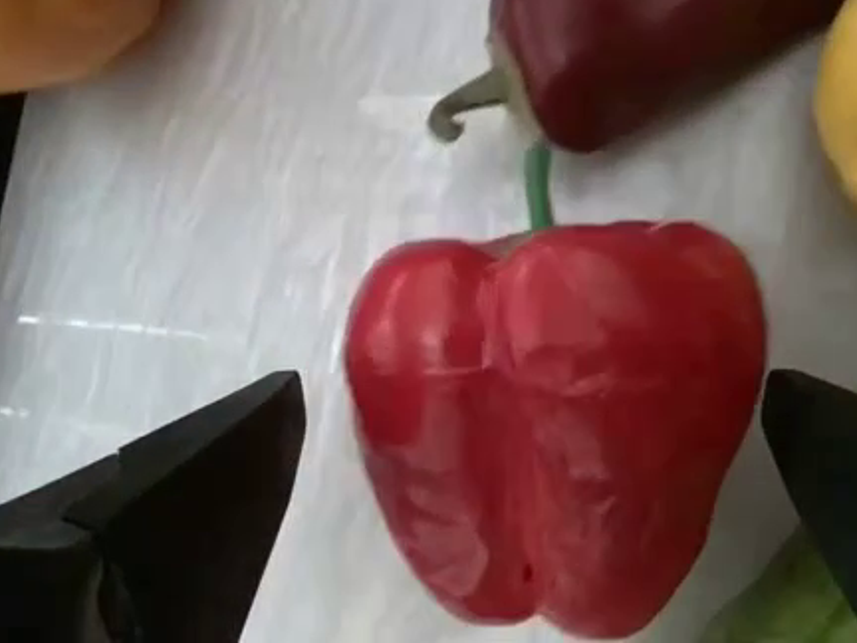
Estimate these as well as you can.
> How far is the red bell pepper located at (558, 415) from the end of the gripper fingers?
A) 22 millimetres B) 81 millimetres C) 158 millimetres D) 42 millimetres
A) 22 millimetres
